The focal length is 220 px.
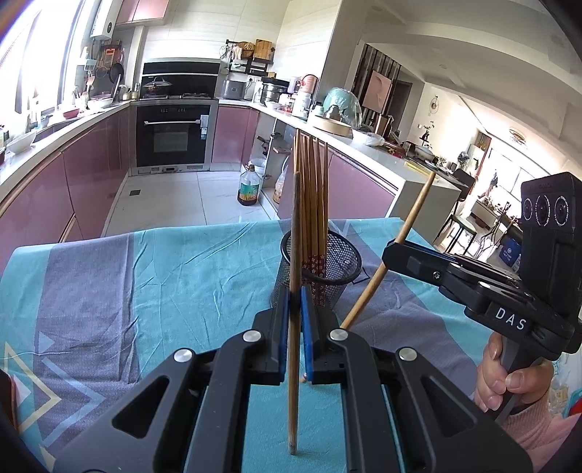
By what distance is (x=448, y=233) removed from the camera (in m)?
2.68

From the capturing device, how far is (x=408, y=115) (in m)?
3.45

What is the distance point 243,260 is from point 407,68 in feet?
14.41

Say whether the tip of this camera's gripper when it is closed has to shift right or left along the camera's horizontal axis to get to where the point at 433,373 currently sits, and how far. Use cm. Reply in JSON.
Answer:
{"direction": "right", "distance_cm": 4.6}

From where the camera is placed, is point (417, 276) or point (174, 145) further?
point (174, 145)

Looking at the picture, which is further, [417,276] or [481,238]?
[481,238]

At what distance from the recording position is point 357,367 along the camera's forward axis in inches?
2.39

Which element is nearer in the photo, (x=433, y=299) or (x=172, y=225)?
(x=433, y=299)

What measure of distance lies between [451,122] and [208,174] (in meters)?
5.26

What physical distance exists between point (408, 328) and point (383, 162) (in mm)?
705

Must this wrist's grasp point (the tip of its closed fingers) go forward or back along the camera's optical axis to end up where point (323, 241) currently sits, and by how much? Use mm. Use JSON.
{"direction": "forward", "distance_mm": 126}

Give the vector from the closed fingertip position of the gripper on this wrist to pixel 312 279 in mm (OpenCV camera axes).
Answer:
(18, 6, 68)

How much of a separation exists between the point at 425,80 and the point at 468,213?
279.4 centimetres

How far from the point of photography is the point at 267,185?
186.8 cm

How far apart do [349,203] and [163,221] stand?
4.213ft

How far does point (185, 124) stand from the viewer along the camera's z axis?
1.79m

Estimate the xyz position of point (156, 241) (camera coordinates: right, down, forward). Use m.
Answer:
(-0.208, 0.010, 0.295)

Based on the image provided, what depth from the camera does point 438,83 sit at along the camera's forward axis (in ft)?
9.21

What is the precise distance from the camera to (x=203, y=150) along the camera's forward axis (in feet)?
6.73

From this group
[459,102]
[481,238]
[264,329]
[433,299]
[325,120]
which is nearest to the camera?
[264,329]

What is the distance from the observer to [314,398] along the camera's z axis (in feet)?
0.61

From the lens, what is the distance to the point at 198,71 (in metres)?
1.78

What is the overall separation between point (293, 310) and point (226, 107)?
2261 millimetres

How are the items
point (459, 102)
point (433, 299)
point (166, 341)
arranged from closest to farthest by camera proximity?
point (166, 341)
point (433, 299)
point (459, 102)

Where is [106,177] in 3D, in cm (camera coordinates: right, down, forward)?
(-133.9, -41.3, 114.8)

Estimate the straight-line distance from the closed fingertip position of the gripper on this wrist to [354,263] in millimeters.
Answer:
125

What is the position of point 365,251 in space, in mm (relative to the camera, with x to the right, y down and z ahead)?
(139, 33, 417)
